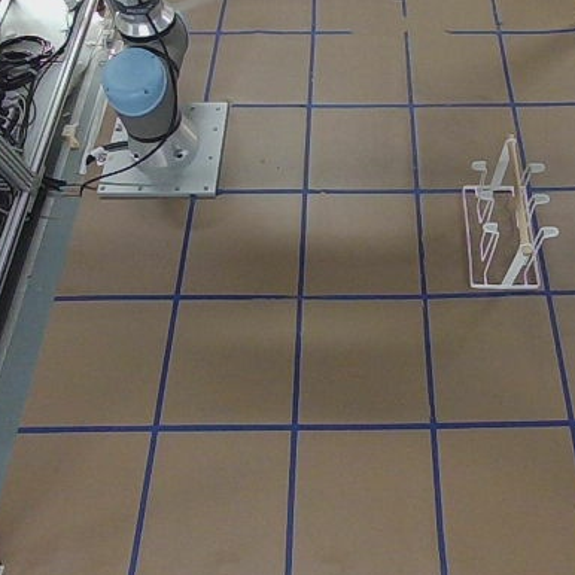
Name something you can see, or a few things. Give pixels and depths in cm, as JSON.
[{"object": "white wire cup rack", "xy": [504, 243], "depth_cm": 111.5}]
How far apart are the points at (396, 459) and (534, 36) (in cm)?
106.5
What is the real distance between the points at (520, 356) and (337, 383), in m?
0.337
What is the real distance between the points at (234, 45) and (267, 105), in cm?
21.8
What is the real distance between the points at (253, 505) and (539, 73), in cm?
112.3
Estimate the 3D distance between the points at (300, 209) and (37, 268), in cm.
133.5
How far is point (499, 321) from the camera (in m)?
1.035
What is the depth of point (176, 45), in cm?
110.9
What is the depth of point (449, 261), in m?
1.098
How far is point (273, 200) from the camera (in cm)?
117.5
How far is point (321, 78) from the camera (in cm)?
134.6
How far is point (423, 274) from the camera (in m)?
1.084
